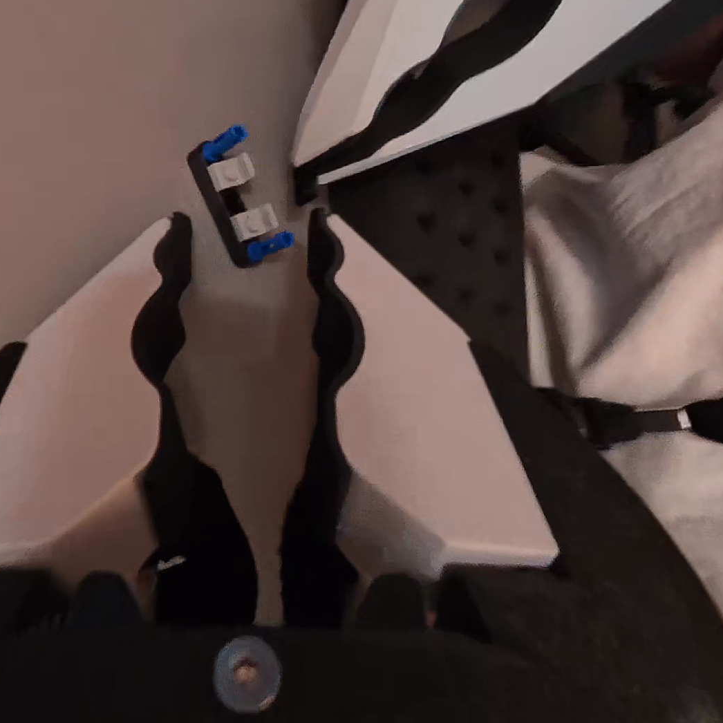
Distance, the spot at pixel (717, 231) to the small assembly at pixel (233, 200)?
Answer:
The estimated distance from the small assembly at pixel (233, 200) to the spot at pixel (717, 231) is 16.9 centimeters.
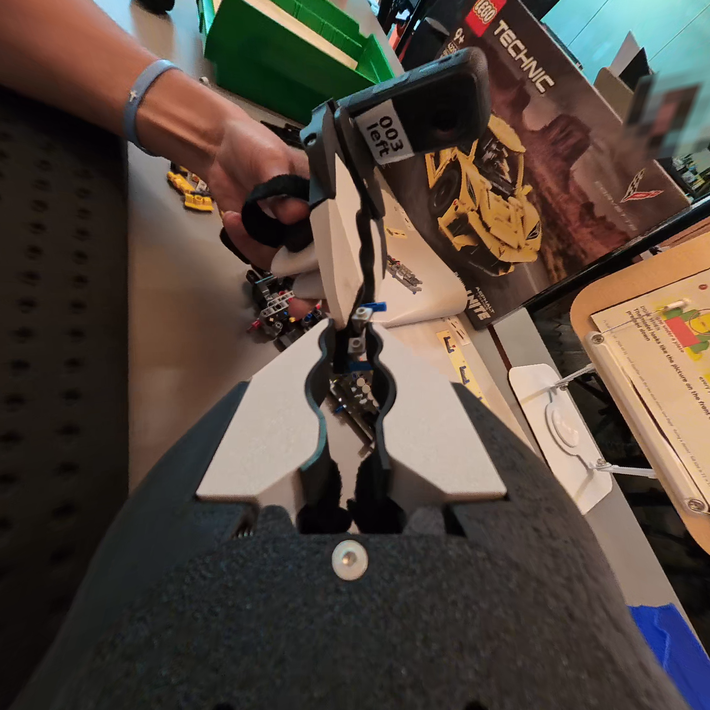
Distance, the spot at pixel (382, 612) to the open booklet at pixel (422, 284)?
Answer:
The estimated distance from the open booklet at pixel (422, 284) to the spot at pixel (382, 612) is 42.2 centimeters.
